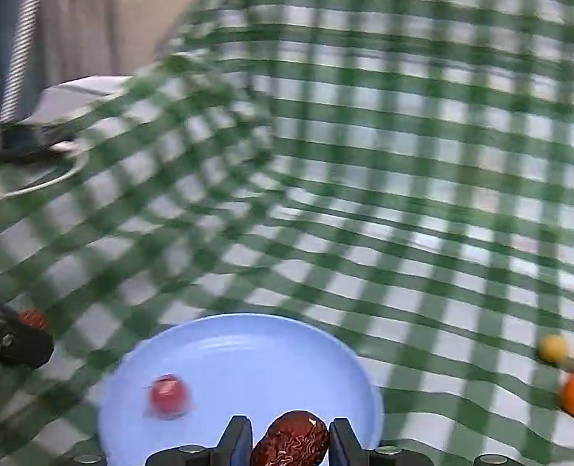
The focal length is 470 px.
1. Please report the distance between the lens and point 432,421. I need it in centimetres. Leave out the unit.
31.1
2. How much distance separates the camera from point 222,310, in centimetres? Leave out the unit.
44.9
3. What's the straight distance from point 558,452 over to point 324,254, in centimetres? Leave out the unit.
32.9
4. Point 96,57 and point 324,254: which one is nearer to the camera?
point 324,254
